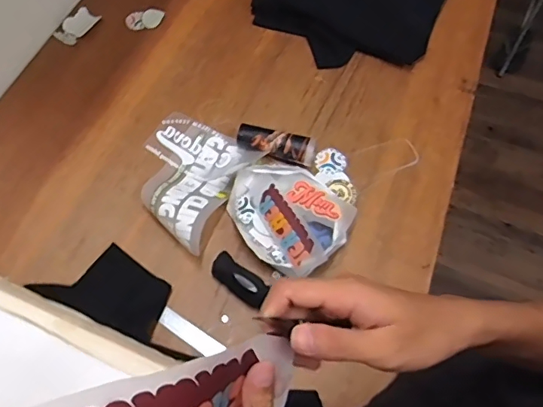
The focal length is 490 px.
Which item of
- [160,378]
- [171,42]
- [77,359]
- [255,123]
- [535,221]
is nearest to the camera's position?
[160,378]

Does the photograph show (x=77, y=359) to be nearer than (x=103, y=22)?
Yes

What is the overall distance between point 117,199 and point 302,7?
21.85 inches

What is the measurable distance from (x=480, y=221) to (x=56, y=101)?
55.11 inches

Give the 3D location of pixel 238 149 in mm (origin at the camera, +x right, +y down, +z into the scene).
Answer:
(-63, -103, 903)

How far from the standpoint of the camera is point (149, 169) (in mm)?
885

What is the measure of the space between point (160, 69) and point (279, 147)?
1.092 ft

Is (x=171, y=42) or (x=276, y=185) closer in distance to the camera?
(x=276, y=185)

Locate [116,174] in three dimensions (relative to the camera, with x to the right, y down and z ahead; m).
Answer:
(-0.289, -0.053, 0.876)

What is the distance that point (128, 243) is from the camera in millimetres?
823

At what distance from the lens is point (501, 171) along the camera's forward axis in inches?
72.97

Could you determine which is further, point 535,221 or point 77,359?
point 535,221

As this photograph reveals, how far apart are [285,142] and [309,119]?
0.309 feet

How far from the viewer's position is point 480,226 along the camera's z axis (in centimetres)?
171.1

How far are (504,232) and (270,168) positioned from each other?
116.4 cm

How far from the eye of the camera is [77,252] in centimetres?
81.3

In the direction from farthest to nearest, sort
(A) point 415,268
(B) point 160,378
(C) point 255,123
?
(C) point 255,123 > (A) point 415,268 > (B) point 160,378

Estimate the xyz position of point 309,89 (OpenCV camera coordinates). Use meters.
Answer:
(0.074, -0.229, 0.966)

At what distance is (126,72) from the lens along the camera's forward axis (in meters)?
0.989

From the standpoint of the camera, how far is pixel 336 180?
887 mm

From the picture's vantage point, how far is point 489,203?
176.0 cm

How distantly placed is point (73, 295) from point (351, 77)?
0.665 m

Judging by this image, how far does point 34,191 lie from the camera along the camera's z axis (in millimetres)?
869
